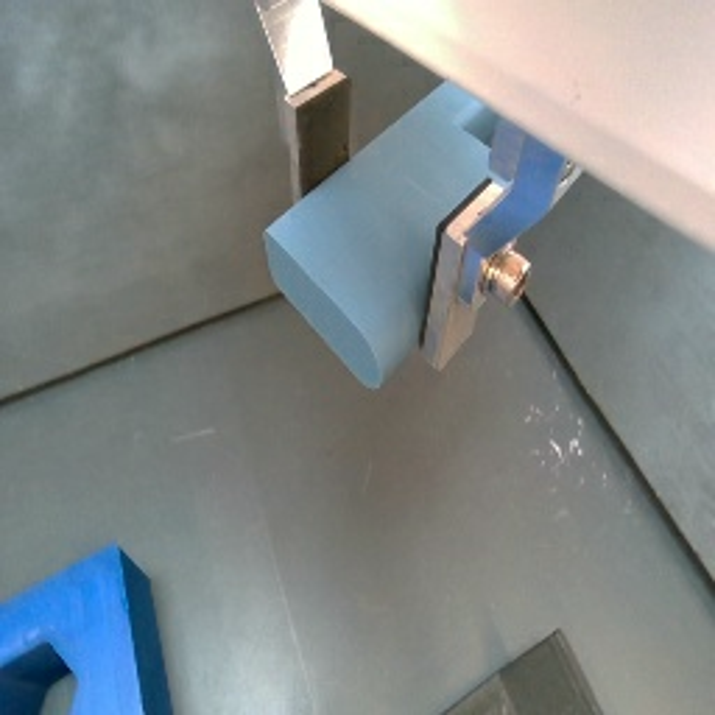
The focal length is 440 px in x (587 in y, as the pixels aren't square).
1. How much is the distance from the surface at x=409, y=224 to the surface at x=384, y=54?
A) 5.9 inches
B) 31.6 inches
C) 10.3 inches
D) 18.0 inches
C) 10.3 inches
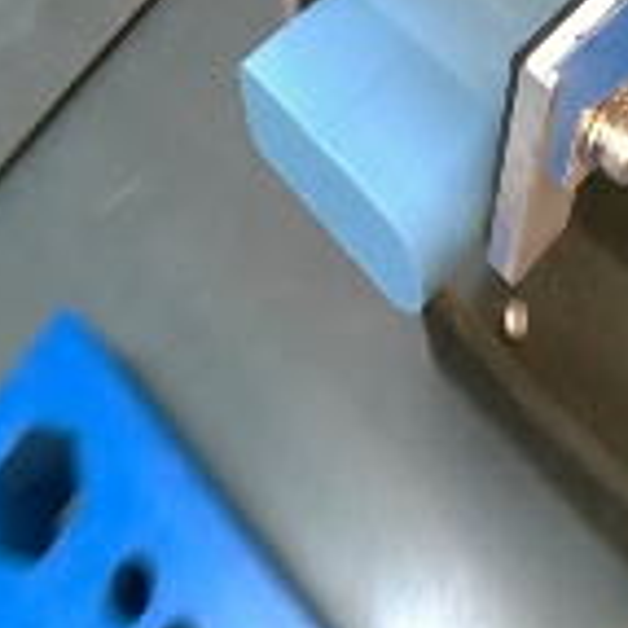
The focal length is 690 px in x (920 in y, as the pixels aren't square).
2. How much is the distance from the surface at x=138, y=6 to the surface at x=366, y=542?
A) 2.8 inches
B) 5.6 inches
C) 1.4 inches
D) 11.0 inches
D) 11.0 inches
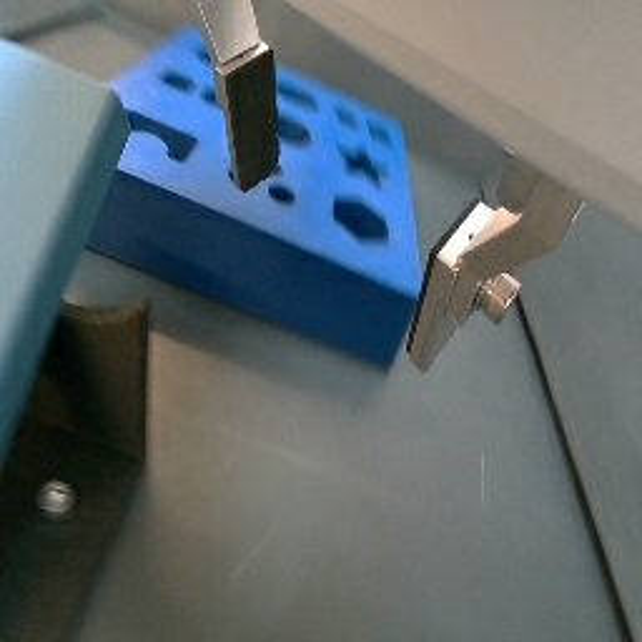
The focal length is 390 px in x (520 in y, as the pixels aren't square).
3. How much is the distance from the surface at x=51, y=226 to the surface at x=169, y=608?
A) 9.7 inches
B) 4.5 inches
B) 4.5 inches
